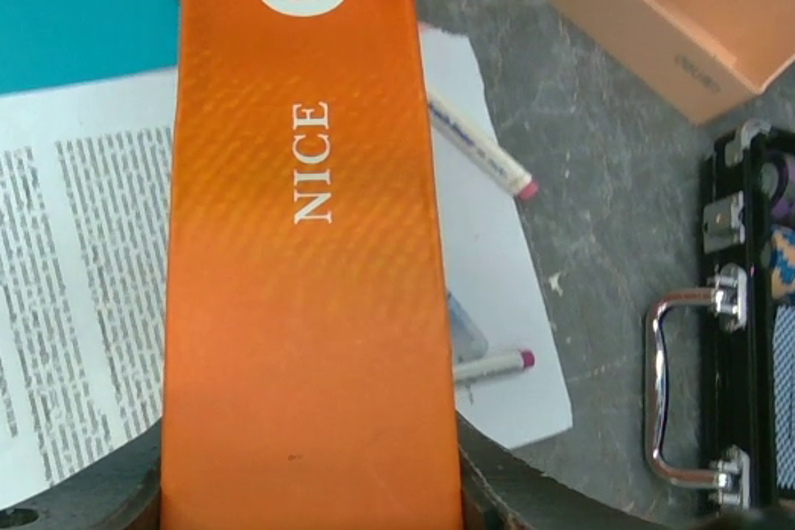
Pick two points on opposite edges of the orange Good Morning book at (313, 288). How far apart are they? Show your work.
Real span ≈ 4.0 cm
Edge pixels: (168, 288), (443, 288)
Apparent span = 443 - 168 = 275 px
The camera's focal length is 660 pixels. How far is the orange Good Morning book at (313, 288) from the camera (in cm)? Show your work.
Distance from the camera = focal length · real span / apparent span = 660 · 4.0 / 275 = 9.6 cm
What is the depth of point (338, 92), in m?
0.105
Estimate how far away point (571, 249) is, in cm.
36.0
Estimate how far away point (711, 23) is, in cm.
40.2
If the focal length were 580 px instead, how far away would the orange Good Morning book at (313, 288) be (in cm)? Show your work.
Distance from the camera = focal length · real span / apparent span = 580 · 4.0 / 275 = 8.4 cm
